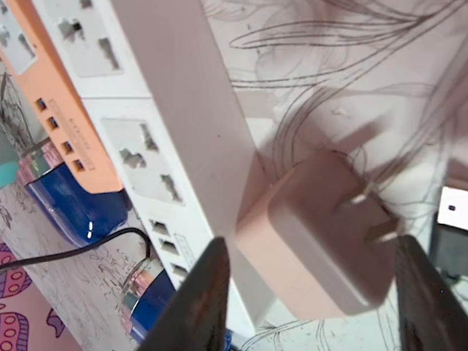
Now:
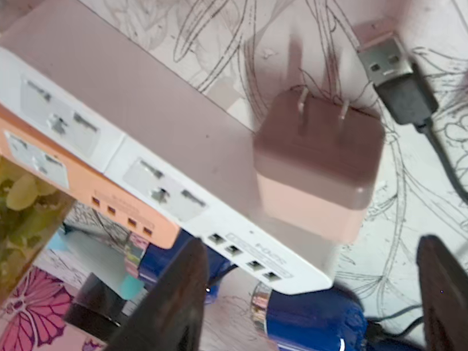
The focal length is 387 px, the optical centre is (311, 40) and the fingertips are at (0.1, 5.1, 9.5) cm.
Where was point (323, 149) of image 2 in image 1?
[347, 238]
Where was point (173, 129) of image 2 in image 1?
[194, 113]
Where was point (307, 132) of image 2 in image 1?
[339, 212]
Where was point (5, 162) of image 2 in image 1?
out of view
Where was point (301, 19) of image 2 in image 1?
[404, 114]
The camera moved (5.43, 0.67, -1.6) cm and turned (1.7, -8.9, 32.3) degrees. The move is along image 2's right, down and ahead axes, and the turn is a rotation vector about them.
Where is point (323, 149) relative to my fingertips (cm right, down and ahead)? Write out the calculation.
In image 1: (347, 238)
Lens distortion: small
Corrected for the turn = (347, 238) rotated by (-1.7, 8.9, -32.3) degrees = (518, 192)
Parallax in x = 518 - 323 = 195 px
Pixels from centre = 518 - 311 = 207 px
Depth = (focal length * move right - pixels from centre * move ahead) / parallax = (387 * 5.43 - 207 * (-1.6)) / 195 = (2101.41 - (-331.2)) / 195 = 2432.61 / 195 = 12.5 cm
Right of the camera ≈ 0.4 cm
Down from the camera ≈ 3.3 cm
From the fingertips = (right, down, depth) - fingertips = (0.4, 3.3, 12.5) - (0.1, 5.1, 9.5) = (0.3, -1.8, 3.0) cm
Between the fingers? no
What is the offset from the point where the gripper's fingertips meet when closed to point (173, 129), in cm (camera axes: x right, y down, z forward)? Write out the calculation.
In image 1: (194, 113)
Lens distortion: small
Corrected for the turn = (194, 113) rotated by (-1.7, 8.9, -32.3) degrees = (312, 157)
Parallax in x = 312 - 173 = 139 px
Pixels from centre = 312 - 311 = 1 px
Depth = (focal length * move right - pixels from centre * move ahead) / parallax = (387 * 5.43 - 1 * (-1.6)) / 139 = (2101.41 - (-1.6)) / 139 = 2103.01 / 139 = 15.1 cm
Right of the camera ≈ -5.4 cm
Down from the camera ≈ 3.2 cm
From the fingertips = (right, down, depth) - fingertips = (-5.4, 3.2, 15.1) - (0.1, 5.1, 9.5) = (-5.5, -1.9, 5.6) cm
Between the fingers? no
